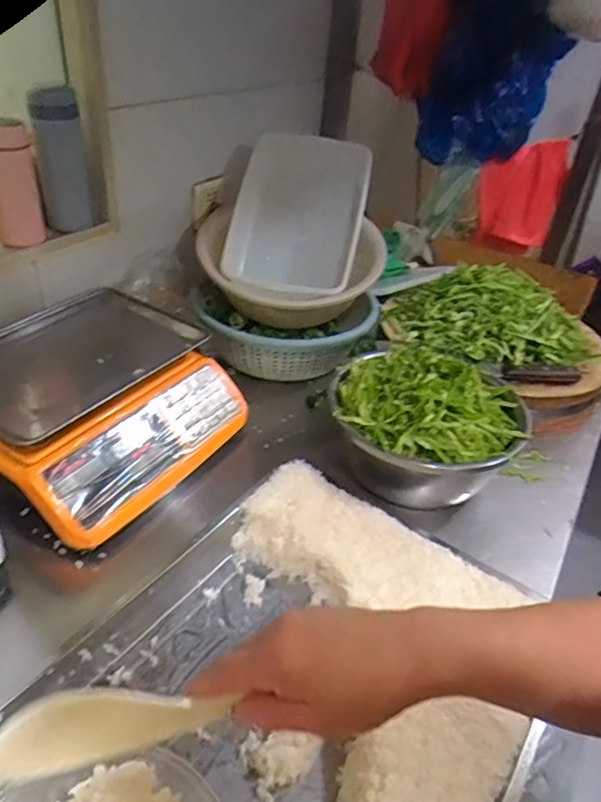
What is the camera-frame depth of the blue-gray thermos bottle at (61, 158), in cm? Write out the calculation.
Opposite edges: (49, 84), (74, 232)
True size across the view ≈ 22.4 cm
Apparent size = √((74 - 49)² + (232 - 84)²) = 150 px
Focal length ≈ 570 px
Distance from the camera = focal length · true size / apparent size = 570 · 22.4 / 150 = 85.1 cm
